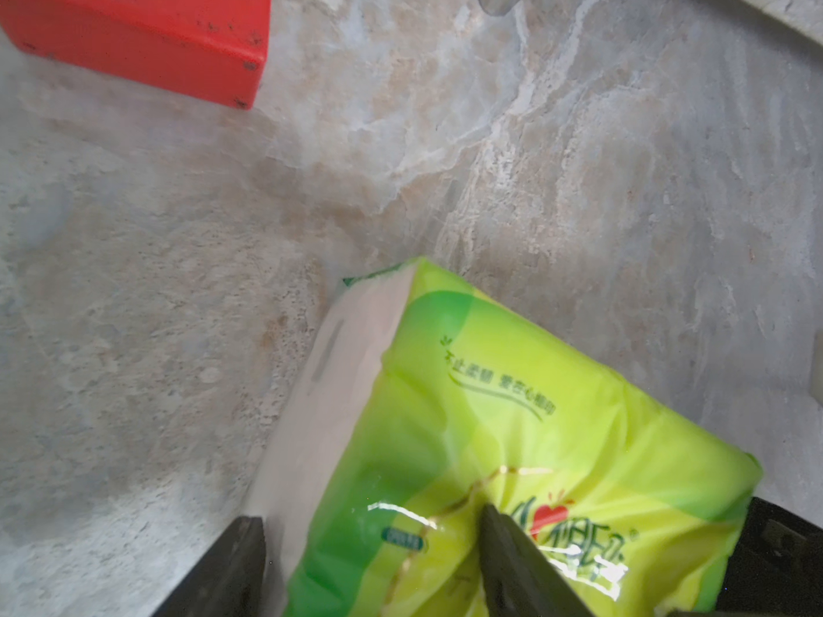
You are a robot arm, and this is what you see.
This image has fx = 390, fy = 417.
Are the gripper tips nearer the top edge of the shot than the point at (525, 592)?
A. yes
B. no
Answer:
A
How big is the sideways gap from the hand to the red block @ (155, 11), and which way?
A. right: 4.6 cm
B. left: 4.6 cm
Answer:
B
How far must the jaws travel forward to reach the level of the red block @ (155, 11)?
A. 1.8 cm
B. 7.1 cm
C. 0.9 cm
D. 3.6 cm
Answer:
D
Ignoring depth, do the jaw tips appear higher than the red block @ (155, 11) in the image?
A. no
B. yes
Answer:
A
